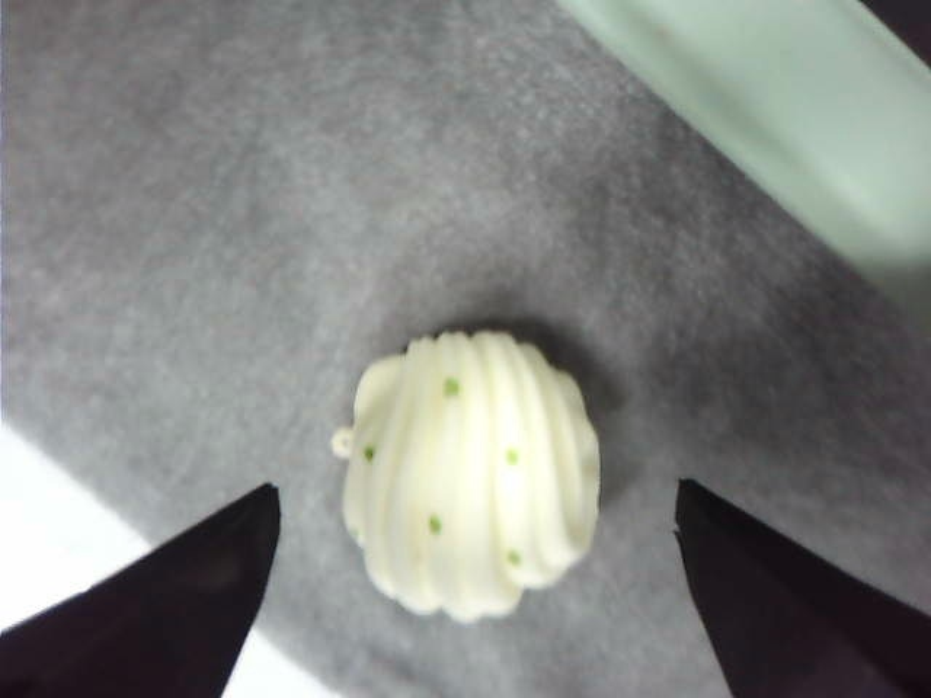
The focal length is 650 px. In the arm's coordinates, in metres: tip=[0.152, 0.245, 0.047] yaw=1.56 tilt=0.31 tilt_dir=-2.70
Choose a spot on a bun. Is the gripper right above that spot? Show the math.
Bun: pixel (474, 487)
Spot straight below the gripper: (482, 504)
Offset right in the picture ≈ -0.001 m
Offset up in the picture ≈ 0.004 m
Picture right, in the arm's axes = (cos(yaw), sin(yaw)) = (cos(1.56), sin(1.56)) = (0.011, 1.000)
Picture up, in the arm's axes = (-sin(yaw), cos(yaw)) = (-1.000, 0.011)
Move = offset right × picture right + offset up × picture up = -0.001 × (0.011, 1.000) + 0.004 × (-1.000, 0.011) = (-0.004, -0.001) m
New position = tip + move = (0.152, 0.245) + (-0.004, -0.001) = (0.148, 0.244) m
Length of the move = √((-0.004)² + (-0.001)²) = 0.004 m
Lined up (within 0.02 m)? 0.004 < 0.02, so yes
